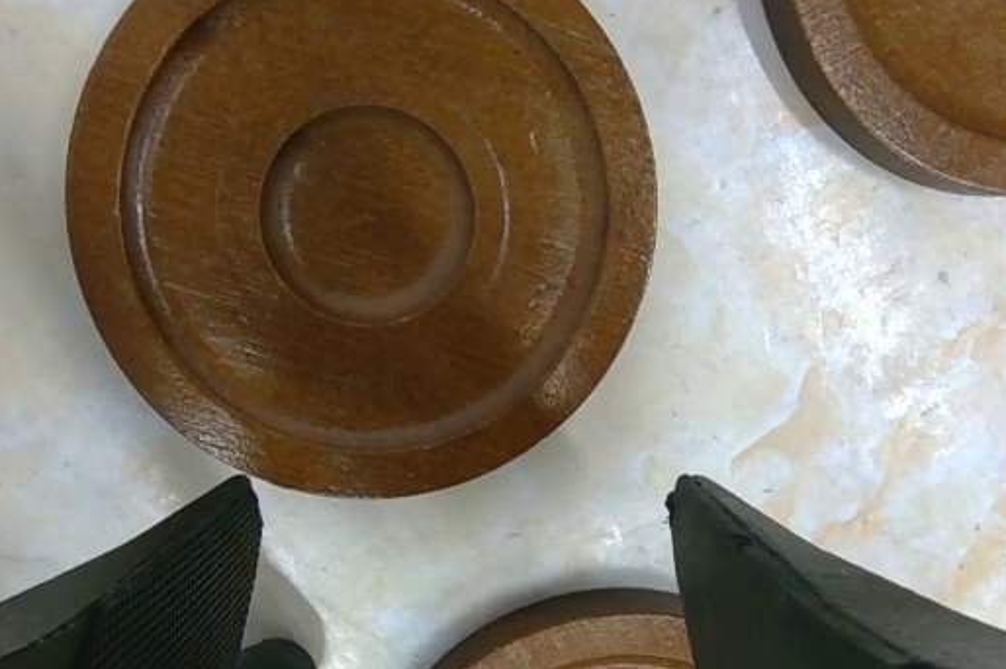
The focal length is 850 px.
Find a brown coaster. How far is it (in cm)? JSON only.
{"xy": [361, 204], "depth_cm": 16.1}
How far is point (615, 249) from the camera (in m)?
0.163
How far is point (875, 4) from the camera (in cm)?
15.6
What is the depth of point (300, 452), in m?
0.167
